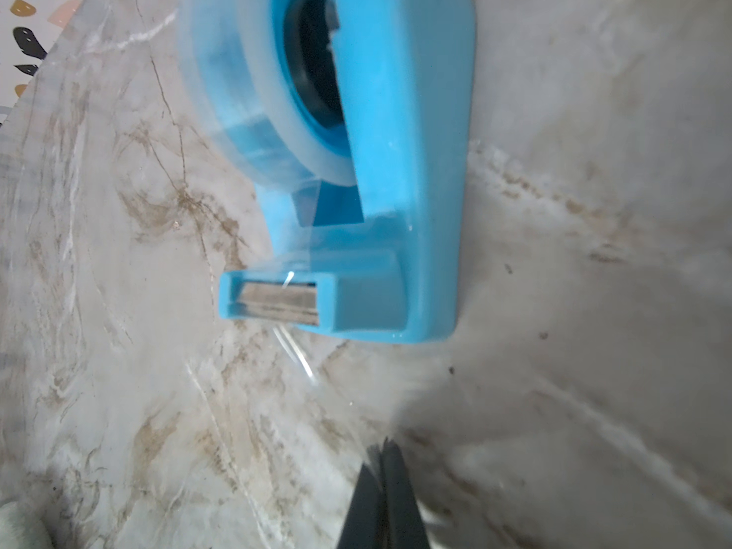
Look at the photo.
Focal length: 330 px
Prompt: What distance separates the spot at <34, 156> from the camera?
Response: 36.4 centimeters

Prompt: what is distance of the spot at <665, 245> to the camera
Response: 6.4 centimeters

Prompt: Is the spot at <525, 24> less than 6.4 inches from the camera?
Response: yep

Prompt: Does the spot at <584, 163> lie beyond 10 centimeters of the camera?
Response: nope

